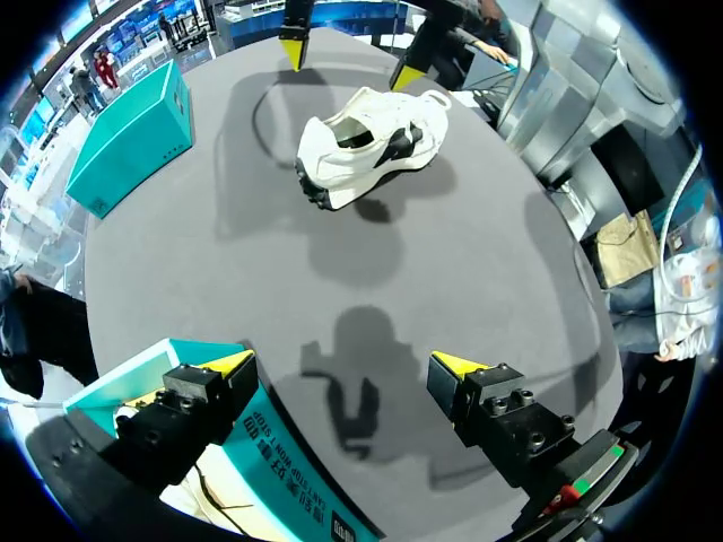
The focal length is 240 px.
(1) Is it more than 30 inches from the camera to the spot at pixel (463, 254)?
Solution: no
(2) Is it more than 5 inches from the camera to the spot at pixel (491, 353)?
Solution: yes
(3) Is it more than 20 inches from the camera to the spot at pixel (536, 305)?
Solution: no
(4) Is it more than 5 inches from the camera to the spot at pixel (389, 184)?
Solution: yes
